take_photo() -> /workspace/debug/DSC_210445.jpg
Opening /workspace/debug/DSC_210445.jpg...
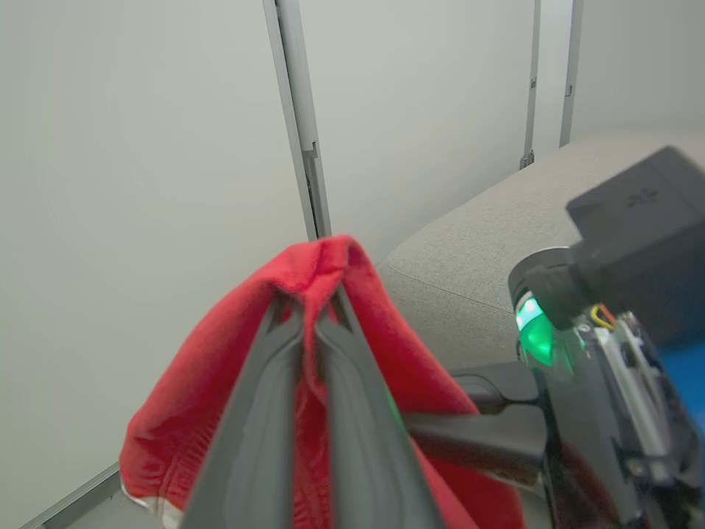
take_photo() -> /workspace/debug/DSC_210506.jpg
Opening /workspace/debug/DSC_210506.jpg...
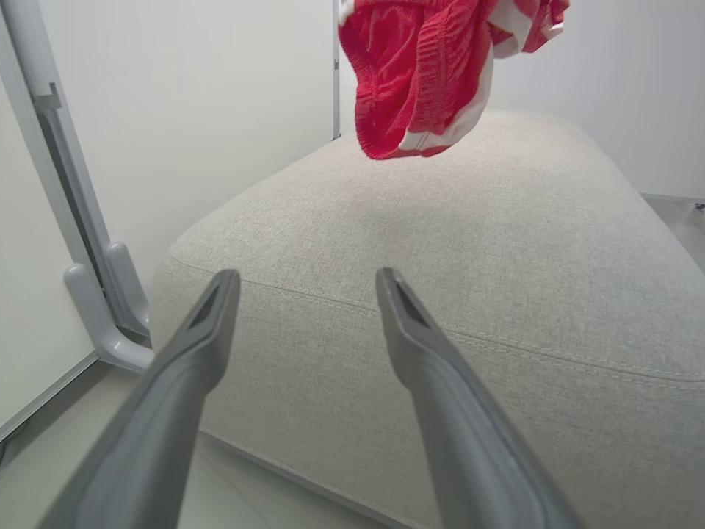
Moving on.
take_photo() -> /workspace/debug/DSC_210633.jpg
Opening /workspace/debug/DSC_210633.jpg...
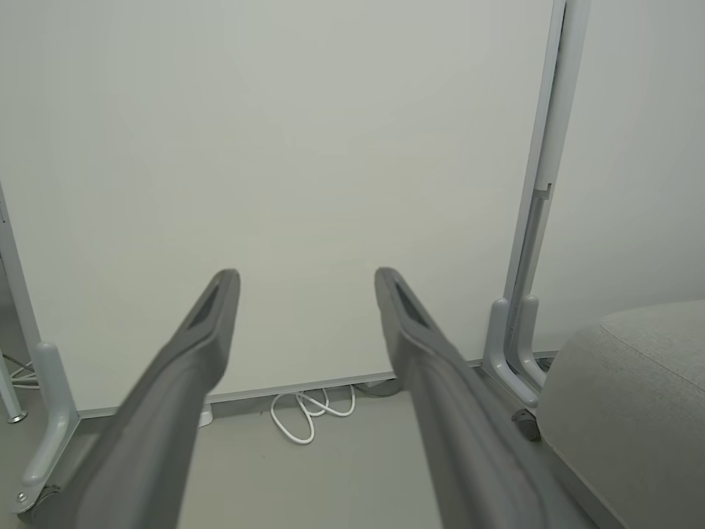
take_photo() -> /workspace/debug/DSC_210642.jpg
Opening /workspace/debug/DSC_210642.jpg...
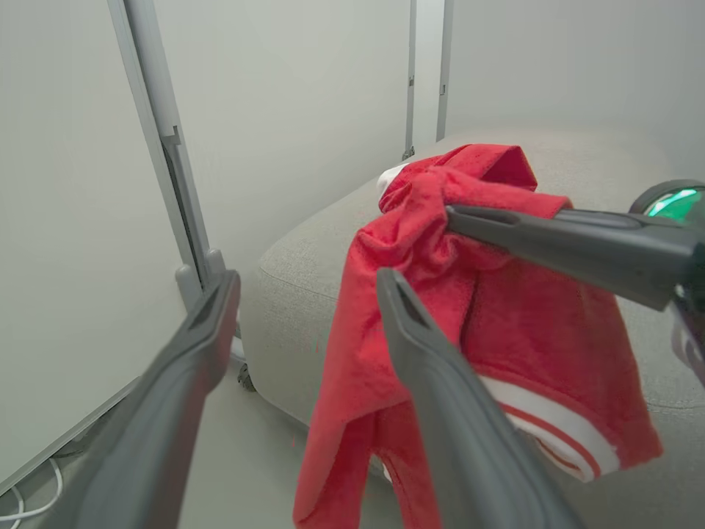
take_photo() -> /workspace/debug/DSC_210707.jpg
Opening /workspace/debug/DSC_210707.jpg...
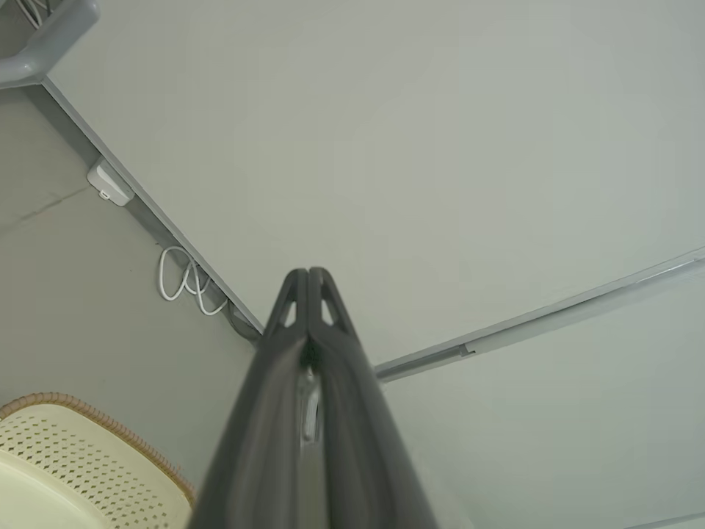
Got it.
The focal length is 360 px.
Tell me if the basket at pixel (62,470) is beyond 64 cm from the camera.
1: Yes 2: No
2
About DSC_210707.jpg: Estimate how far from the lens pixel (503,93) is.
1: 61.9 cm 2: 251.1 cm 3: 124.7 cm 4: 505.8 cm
1
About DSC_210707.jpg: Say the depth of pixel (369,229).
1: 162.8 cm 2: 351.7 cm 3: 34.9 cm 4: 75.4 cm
4
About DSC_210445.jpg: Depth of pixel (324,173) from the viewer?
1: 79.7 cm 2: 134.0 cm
1
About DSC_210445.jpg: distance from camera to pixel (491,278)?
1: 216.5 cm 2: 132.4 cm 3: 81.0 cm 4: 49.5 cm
4
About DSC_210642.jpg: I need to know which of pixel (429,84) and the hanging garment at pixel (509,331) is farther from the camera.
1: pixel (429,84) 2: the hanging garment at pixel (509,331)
1
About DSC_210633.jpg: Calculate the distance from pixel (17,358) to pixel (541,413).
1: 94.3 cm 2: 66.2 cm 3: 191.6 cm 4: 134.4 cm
4
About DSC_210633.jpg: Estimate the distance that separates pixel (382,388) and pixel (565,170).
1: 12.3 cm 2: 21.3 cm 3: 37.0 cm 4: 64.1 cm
4
